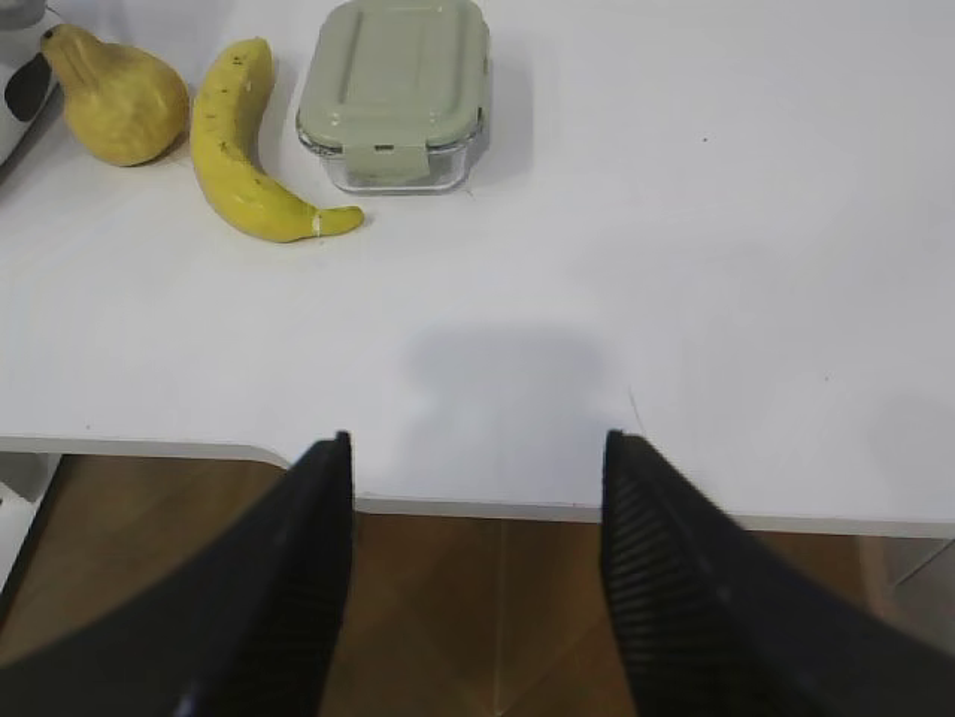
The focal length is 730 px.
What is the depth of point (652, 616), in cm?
9.4
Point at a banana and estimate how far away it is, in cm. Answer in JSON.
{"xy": [246, 148], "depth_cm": 45.0}
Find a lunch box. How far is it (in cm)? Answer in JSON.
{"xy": [397, 93], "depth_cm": 41.0}
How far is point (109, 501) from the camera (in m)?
1.257
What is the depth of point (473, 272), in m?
0.414
